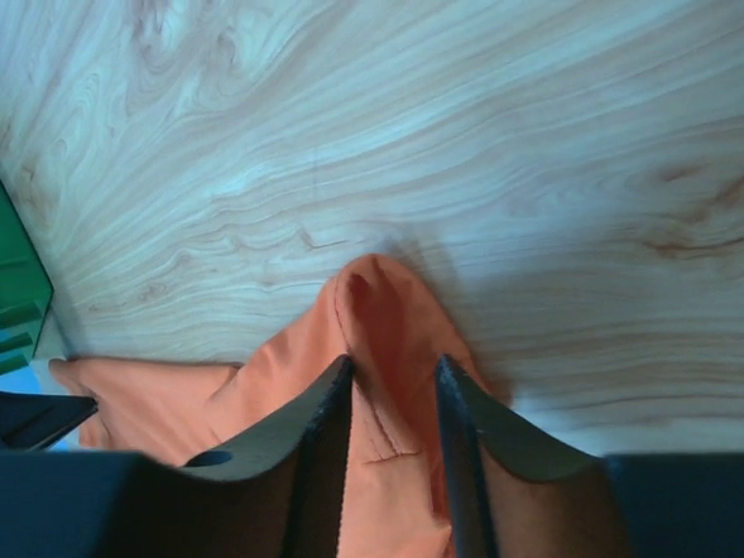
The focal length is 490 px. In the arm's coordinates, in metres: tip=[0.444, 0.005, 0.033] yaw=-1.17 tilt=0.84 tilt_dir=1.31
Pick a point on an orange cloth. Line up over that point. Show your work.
Orange cloth: at (374, 314)
Spot straight below the gripper: (403, 362)
Offset right in the picture ≈ -0.009 m
Offset up in the picture ≈ 0.015 m
Picture right, in the arm's axes = (cos(yaw), sin(yaw)) = (cos(-1.17), sin(-1.17)) = (0.390, -0.921)
Picture up, in the arm's axes = (-sin(yaw), cos(yaw)) = (0.921, 0.390)
Move = offset right * picture right + offset up * picture up = -0.009 * (0.390, -0.921) + 0.015 * (0.921, 0.390) = (0.010, 0.014) m
New position = tip + move = (0.444, 0.005) + (0.010, 0.014) = (0.454, 0.019) m
Length of the move = sqrt(0.010^2 + 0.014^2) = 0.017 m
Lined up before moving (within 0.02 m)? 0.017 < 0.02, so yes
